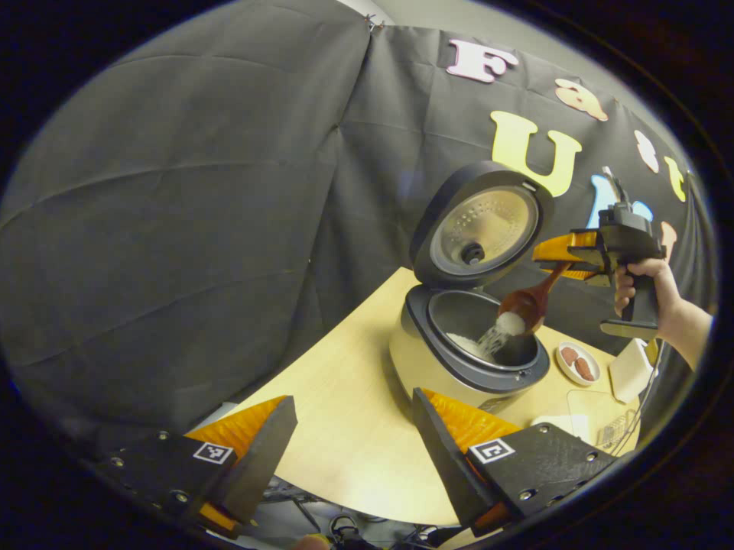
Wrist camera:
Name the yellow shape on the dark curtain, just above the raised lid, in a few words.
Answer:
A letter U
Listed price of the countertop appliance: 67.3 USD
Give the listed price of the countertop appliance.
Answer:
67.3 USD
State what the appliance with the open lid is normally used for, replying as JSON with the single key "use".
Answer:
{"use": "cooking rice"}
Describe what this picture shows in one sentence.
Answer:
A person uses a hand-held gripper to tip white grains from a reddish-brown scoop into an open rice cooker on a light wooden table, with a black curtain bearing colorful letters behind it.
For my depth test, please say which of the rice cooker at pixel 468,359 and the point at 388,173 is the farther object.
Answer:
the point at 388,173
